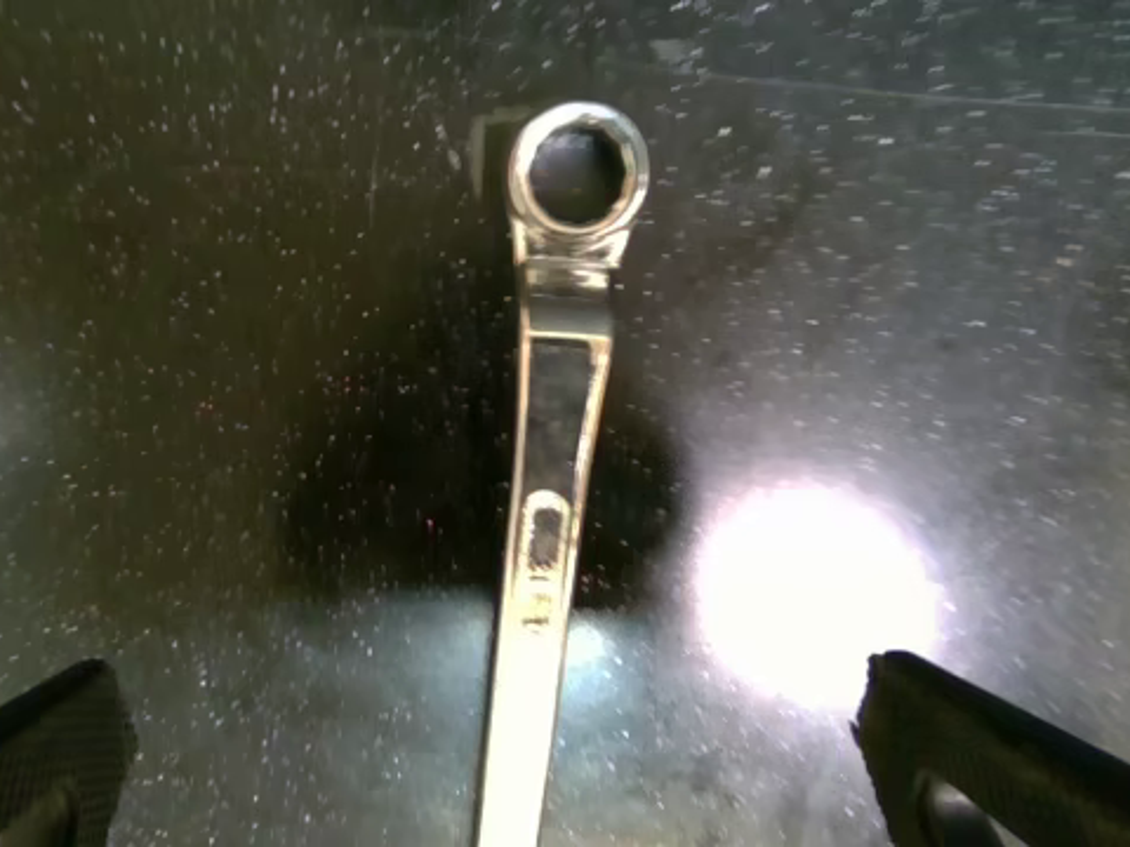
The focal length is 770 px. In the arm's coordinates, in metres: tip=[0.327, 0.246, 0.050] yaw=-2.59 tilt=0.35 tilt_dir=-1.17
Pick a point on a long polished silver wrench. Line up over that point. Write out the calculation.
Long polished silver wrench: at (540, 542)
Spot straight below the gripper: (479, 592)
Gap right in the image ≈ 0.010 m
Gap up in the image ≈ 0.012 m
Image right, in the arm's axes = (cos(yaw), sin(yaw)) = (cos(-2.59), sin(-2.59)) = (-0.852, -0.524)
Image up, in the arm's axes = (-sin(yaw), cos(yaw)) = (0.524, -0.852)
Move = gap right × image right + gap up × image up = 0.010 × (-0.852, -0.524) + 0.012 × (0.524, -0.852) = (-0.002, -0.015) m
New position = tip + move = (0.327, 0.246) + (-0.002, -0.015) = (0.325, 0.231) m
Length of the move = √((-0.002)² + (-0.015)²) = 0.015 m
Lined up to begin with (within 0.02 m)? 0.015 < 0.02, so yes
